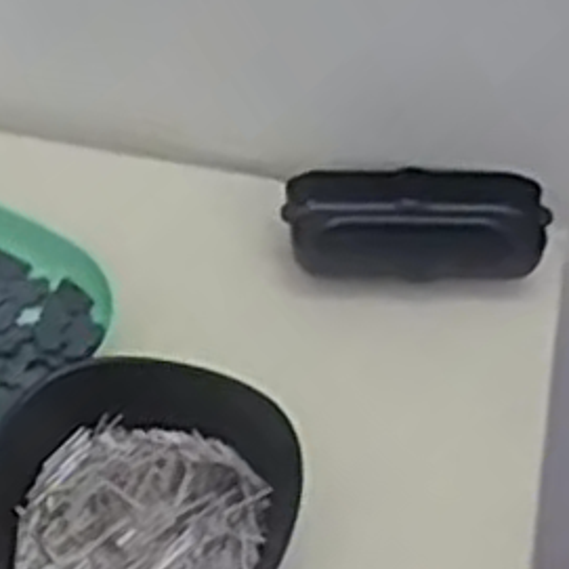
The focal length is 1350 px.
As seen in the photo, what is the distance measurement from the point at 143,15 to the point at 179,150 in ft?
0.25

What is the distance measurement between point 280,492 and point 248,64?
20.0 centimetres

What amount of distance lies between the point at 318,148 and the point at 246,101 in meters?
0.04

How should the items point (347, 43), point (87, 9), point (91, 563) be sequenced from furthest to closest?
point (87, 9) > point (347, 43) > point (91, 563)

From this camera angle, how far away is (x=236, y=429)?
484 millimetres

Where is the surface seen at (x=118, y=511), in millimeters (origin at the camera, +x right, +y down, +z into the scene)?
(-59, 80, 472)

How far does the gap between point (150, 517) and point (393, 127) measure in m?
0.20

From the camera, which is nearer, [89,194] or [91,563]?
[91,563]

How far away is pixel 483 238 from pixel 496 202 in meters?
0.02

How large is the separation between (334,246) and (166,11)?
0.406 feet

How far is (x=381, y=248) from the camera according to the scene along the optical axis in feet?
1.89

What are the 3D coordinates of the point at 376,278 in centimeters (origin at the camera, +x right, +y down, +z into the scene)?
(3.9, -0.3, 57.2)

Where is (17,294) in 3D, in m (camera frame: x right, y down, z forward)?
(-0.111, 0.004, 0.558)

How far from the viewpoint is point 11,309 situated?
0.56 m

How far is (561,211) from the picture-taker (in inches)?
22.35

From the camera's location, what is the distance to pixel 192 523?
0.47 m

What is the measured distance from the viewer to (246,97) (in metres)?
0.60

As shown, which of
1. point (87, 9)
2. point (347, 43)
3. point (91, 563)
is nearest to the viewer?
point (91, 563)

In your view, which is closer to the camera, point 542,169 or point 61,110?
point 542,169

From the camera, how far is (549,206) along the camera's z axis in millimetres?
571

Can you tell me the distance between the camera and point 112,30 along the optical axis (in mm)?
608

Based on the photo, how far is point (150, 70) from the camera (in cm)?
61.3

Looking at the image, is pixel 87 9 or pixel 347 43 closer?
pixel 347 43
